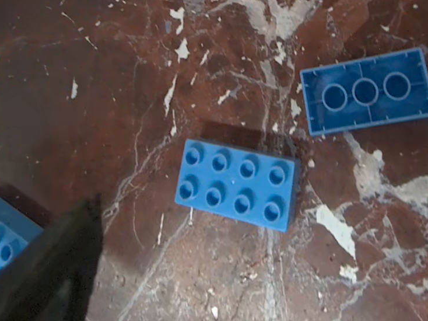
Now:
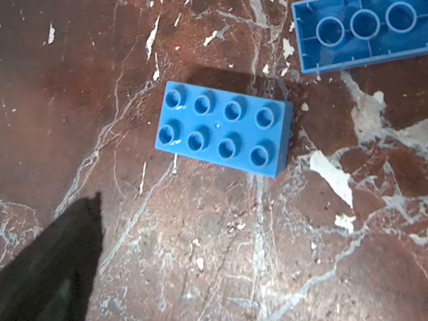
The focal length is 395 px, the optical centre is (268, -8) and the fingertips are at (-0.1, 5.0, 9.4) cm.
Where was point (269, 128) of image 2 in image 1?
[280, 186]
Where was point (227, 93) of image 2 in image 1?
[240, 150]
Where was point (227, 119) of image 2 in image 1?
[242, 176]
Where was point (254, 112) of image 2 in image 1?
[266, 171]
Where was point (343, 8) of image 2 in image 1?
[345, 74]
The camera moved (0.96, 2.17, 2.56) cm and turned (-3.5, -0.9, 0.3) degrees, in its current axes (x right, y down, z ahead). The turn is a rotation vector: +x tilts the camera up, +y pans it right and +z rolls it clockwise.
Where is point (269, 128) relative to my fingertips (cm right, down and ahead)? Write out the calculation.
Same point in image 1: (280, 186)
Lens distortion: small, but non-square pixels can throw off triangulation
Depth by eye ≈ 18.0 cm
Right of the camera ≈ 0.1 cm
Down from the camera ≈ 5.8 cm
From the fingertips = (right, down, depth) − fingertips = (0.1, 5.8, 18.0) − (-0.1, 5.0, 9.4) = (0.2, 0.8, 8.6) cm
Would closing now pinch that exact spot? no
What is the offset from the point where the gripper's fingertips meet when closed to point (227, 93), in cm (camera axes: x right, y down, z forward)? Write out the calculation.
Same point in image 1: (240, 150)
Lens distortion: small, but non-square pixels can throw off triangulation
Depth by eye ≈ 19.3 cm
Right of the camera ≈ -2.0 cm
Down from the camera ≈ 4.6 cm
From the fingertips = (right, down, depth) − fingertips = (-2.0, 4.6, 19.3) − (-0.1, 5.0, 9.4) = (-1.9, -0.4, 9.9) cm
Would closing now pinch that exact spot? no
